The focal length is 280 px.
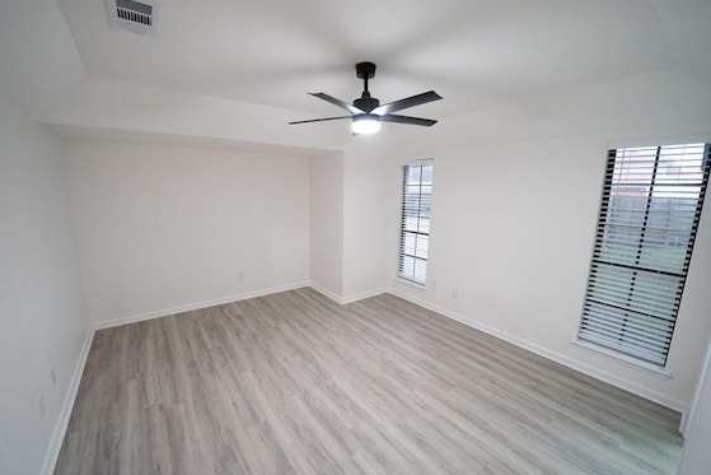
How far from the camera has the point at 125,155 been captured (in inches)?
137

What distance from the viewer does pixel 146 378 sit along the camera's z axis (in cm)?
262

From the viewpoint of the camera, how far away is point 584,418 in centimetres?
236

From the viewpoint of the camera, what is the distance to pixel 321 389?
8.48ft

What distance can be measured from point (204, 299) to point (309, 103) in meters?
3.27

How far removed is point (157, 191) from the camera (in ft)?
12.2

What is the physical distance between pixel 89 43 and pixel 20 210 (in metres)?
1.21

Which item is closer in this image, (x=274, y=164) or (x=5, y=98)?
(x=5, y=98)

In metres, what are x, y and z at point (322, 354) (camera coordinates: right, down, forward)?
(-0.38, 1.31, 3.14)

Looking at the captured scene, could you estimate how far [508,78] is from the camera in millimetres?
2399

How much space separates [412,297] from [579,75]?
342 cm

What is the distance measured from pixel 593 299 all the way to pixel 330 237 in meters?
3.42

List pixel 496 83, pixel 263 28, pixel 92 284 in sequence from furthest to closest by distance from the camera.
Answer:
pixel 92 284
pixel 496 83
pixel 263 28

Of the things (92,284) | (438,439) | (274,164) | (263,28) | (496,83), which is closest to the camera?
(263,28)

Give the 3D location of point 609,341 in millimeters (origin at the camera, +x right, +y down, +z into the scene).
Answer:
(2491, 1031, 2876)

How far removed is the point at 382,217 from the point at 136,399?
3923mm

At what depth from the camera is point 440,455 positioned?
1.96 metres

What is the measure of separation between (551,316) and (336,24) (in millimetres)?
3432

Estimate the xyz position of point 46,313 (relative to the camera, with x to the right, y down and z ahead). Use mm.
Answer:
(-2347, 581, 2046)

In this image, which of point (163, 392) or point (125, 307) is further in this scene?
point (125, 307)

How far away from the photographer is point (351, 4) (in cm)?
153

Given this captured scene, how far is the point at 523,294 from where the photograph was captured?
341 centimetres
